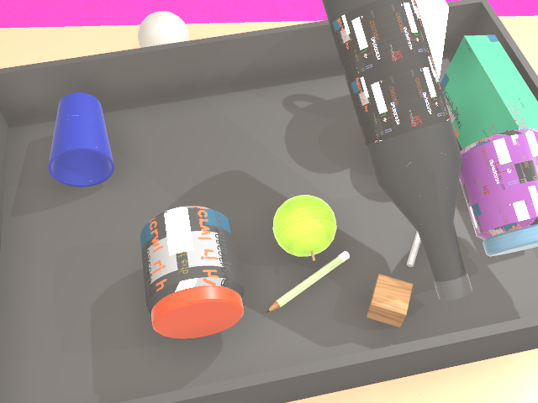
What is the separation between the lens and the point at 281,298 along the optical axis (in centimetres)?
53.6

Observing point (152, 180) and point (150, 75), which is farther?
point (150, 75)

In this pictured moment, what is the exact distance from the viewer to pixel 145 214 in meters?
0.60

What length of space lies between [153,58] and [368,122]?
29.1cm

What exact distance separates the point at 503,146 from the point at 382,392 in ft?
0.78

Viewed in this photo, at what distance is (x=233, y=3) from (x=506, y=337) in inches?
68.08

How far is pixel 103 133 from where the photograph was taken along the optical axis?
60.6 cm

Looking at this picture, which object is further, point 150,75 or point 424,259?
point 150,75

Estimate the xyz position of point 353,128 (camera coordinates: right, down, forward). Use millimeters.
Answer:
(100, -86, 662)

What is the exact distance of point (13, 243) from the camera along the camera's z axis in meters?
0.58

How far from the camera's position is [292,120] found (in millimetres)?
671

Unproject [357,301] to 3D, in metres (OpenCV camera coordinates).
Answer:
(0.086, 0.097, 0.542)

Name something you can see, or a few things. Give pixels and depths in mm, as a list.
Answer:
- bottle (404,123): 460 mm
- jar (191,273): 465 mm

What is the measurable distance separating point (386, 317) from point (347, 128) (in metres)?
0.24

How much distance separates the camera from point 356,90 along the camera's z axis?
48.2 centimetres

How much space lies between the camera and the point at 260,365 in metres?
0.51

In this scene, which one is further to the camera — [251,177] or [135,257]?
[251,177]

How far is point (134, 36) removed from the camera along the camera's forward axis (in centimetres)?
76.3
